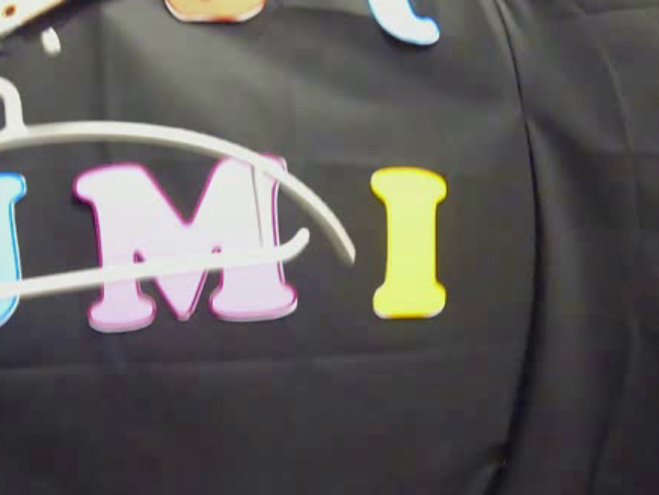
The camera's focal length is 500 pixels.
<question>Figure out whether pixel (214, 135) or pixel (501, 373) is nearer the camera. Answer in JSON.</question>
<answer>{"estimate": "pixel (214, 135)"}</answer>
<question>Which is farther from the spot the photo was taken from, pixel (49, 464) or pixel (406, 145)? Answer in JSON.</question>
<answer>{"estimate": "pixel (406, 145)"}</answer>
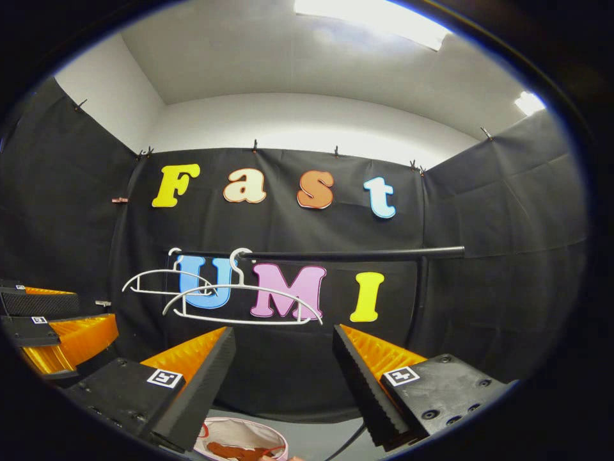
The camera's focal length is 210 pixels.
<question>Figure out whether pixel (341, 95) or pixel (352, 228) is nearer the camera. Answer in JSON.</question>
<answer>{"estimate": "pixel (352, 228)"}</answer>
<question>Which is farther from the spot the photo was taken from, pixel (191, 205) or pixel (372, 100)? Answer in JSON.</question>
<answer>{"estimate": "pixel (372, 100)"}</answer>
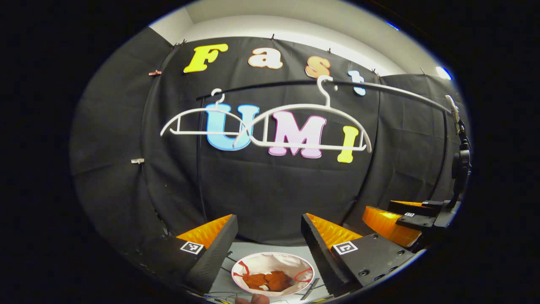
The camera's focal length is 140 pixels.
<question>Figure out whether pixel (297, 82) or pixel (203, 170) is nearer the camera. Answer in JSON.</question>
<answer>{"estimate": "pixel (297, 82)"}</answer>
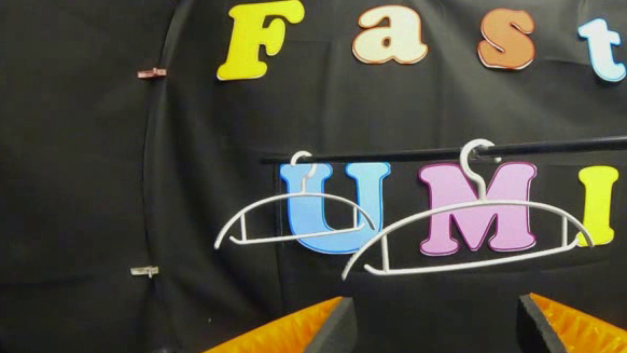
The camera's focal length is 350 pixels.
<question>Figure out whether the black rail at (610, 141) or pixel (573, 75) is nearer the camera. Answer in JSON.</question>
<answer>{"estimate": "black rail at (610, 141)"}</answer>
